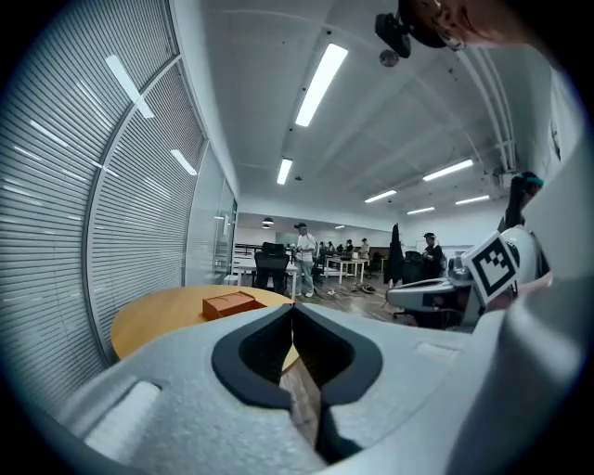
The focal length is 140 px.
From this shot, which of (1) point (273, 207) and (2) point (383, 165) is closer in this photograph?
(2) point (383, 165)

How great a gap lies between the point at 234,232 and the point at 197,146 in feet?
10.99

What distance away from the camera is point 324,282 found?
14.278ft

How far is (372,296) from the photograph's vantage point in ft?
10.05

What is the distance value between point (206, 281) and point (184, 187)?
1531 mm

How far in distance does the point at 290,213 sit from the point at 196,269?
3770 millimetres

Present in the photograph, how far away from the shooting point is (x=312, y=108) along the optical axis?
1.43m

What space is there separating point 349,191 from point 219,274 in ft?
17.83

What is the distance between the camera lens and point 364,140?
279.0 centimetres

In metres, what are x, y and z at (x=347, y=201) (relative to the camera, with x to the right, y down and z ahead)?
(2.150, -1.395, 5.439)

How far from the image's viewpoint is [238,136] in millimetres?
2837

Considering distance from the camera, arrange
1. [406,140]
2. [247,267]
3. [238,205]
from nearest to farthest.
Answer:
[247,267] < [406,140] < [238,205]

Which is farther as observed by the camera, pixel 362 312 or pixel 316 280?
pixel 316 280

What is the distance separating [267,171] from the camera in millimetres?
4278

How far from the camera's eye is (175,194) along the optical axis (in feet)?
3.41

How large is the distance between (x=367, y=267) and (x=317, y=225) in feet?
8.99

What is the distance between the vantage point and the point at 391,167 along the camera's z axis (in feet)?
11.51

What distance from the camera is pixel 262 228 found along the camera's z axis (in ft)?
19.09

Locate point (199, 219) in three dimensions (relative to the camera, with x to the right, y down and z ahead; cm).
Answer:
(-125.7, -21.5, 162.0)

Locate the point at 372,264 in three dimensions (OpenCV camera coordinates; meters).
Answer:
(3.188, 1.200, 5.258)

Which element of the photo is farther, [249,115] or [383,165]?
[383,165]

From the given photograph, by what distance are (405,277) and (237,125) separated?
4445mm

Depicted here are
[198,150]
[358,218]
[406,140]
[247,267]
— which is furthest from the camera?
[358,218]
